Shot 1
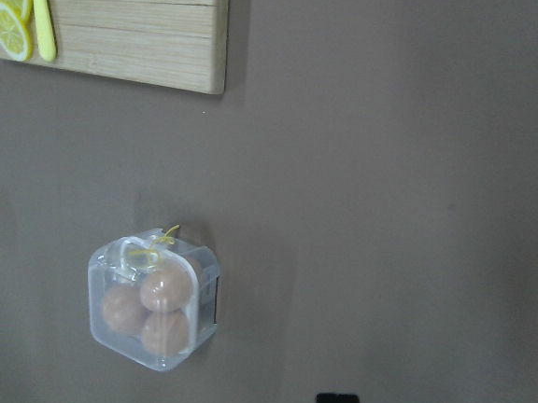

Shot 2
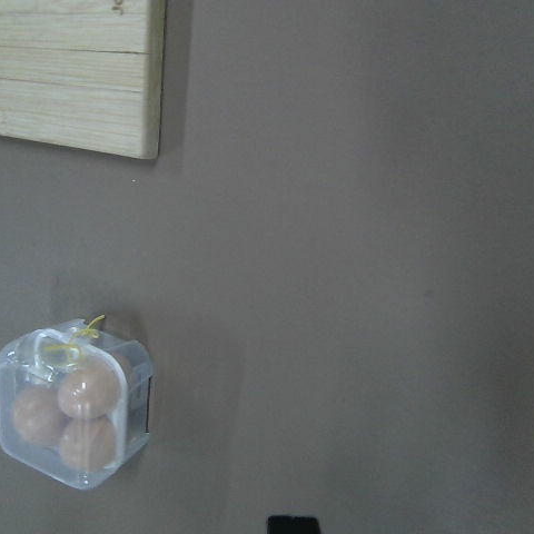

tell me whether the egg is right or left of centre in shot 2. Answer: left
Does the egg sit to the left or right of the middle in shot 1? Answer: left
